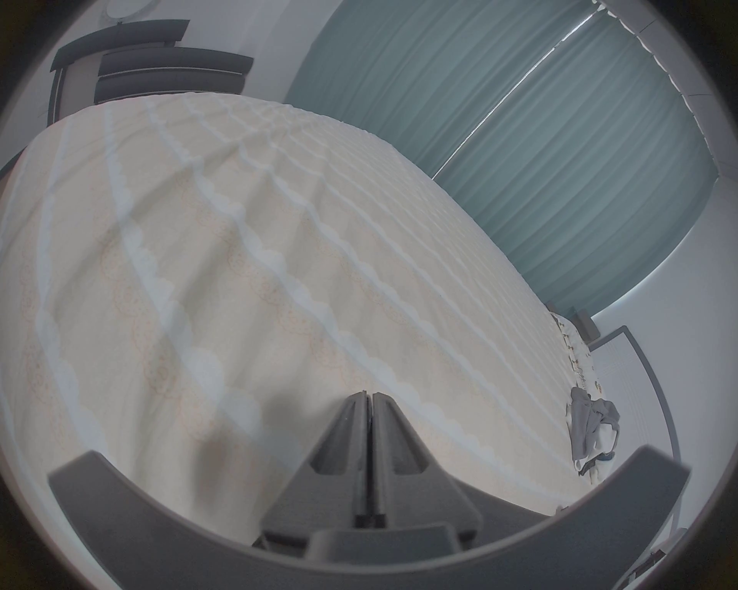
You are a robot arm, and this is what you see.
### I need to know which of the spot at <216, 355> and the spot at <549, 320> is farther from the camera.
the spot at <549, 320>

### How far is the spot at <246, 427> from me, looking through this camera in centimeters?
7.5 centimetres

### Work out how far the spot at <297, 340> is from the spot at <549, 320>. (in centimeters)
130.2 centimetres

### Now find how far the spot at <246, 427> is from the spot at <193, 251>. (in centimeters)
11.0 centimetres

### What is the Euclidean distance between the spot at <216, 355> and the spot at <287, 213> in centimeters?
13.5 centimetres

### how far away is the spot at <287, 213> from the camera in this shot
(in centimeters)
16.9 centimetres

